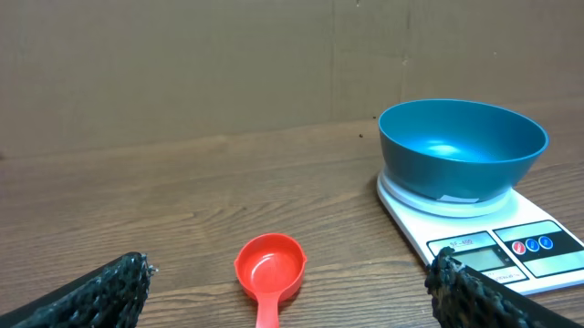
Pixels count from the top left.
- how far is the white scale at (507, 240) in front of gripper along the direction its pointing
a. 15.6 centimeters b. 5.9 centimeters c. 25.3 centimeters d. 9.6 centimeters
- a. 15.6 centimeters
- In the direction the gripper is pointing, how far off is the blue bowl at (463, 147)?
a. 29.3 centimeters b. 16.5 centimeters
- a. 29.3 centimeters
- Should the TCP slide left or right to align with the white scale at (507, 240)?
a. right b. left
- a. right
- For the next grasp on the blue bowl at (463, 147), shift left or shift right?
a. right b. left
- a. right
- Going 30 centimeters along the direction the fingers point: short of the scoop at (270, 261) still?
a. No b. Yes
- a. No
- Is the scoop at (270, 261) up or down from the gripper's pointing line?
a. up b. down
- b. down
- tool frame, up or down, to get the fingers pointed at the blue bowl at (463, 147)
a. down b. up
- a. down
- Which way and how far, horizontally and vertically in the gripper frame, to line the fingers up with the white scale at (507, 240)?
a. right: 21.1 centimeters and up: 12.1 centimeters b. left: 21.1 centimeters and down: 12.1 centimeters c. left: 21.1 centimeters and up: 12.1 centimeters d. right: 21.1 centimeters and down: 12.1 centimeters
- d. right: 21.1 centimeters and down: 12.1 centimeters
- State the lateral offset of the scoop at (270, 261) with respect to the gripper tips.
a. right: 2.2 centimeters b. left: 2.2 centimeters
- b. left: 2.2 centimeters
